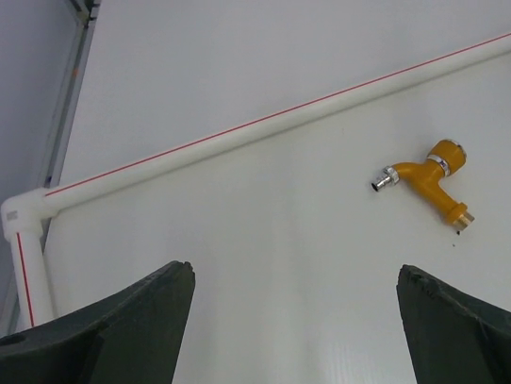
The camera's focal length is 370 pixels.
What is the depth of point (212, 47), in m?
0.52
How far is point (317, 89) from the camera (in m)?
0.48
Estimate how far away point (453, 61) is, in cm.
50.1
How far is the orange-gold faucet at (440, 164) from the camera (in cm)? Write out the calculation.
Actual size: about 7.2 cm
Edge pixels: (424, 197), (452, 140)
Size in pixels = sqrt((452 - 424)^2 + (197 - 140)^2) = 64 px
Depth = focal length * actual size / size in pixels = 370 * 7.2 / 64 = 41.6 cm
